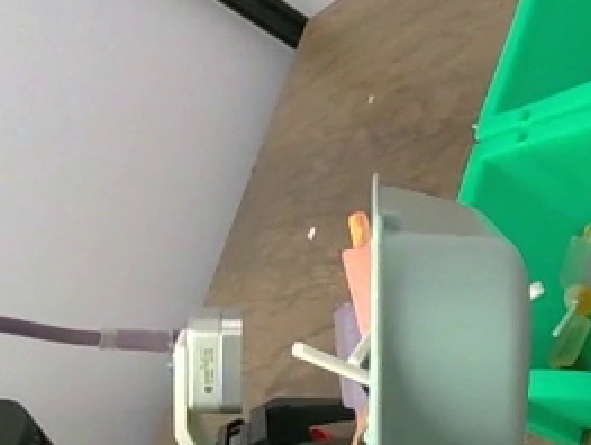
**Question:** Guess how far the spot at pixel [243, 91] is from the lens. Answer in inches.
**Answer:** roughly 39.6 inches

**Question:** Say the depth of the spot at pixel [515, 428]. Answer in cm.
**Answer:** roughly 11.8 centimetres

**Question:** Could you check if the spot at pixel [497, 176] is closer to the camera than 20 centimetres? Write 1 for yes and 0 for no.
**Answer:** 0

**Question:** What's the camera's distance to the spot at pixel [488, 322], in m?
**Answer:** roughly 0.120 metres

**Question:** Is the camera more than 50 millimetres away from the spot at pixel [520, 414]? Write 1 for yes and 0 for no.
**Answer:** 1

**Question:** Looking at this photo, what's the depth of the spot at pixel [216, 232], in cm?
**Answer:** roughly 96.0 centimetres

